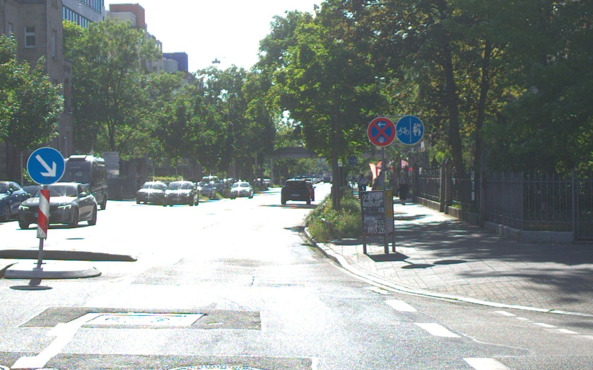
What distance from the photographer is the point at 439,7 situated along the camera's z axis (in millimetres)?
43748

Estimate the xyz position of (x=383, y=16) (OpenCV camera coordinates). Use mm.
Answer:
(2914, -5626, 45873)

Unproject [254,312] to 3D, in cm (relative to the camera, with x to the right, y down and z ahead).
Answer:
(-48, 145, 1555)

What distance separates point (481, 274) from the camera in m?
20.8

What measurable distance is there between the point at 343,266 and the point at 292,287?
5.39m

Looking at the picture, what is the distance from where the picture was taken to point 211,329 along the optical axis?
1358 centimetres

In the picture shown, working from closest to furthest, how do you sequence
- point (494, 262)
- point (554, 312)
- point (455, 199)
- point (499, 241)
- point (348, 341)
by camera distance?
point (348, 341) → point (554, 312) → point (494, 262) → point (499, 241) → point (455, 199)

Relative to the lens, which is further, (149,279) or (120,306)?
(149,279)

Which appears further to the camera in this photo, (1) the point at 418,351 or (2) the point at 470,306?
(2) the point at 470,306

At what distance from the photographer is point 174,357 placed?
1146 cm

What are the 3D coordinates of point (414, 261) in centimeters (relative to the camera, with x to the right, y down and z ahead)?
(215, 139, 2487)

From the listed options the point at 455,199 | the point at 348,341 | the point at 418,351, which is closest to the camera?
the point at 418,351

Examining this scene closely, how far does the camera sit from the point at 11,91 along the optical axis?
52.8 metres

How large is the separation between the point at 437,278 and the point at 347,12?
82.9 ft

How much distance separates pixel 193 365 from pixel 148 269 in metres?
11.2

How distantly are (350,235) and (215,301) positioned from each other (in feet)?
57.6

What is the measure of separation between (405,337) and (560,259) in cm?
1077

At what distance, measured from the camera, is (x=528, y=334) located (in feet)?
43.4

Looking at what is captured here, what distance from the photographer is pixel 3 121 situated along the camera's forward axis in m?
57.0

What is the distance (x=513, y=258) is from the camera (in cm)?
2363

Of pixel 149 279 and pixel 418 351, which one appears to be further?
pixel 149 279

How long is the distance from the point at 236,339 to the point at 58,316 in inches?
112

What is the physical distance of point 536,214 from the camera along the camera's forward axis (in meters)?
28.2
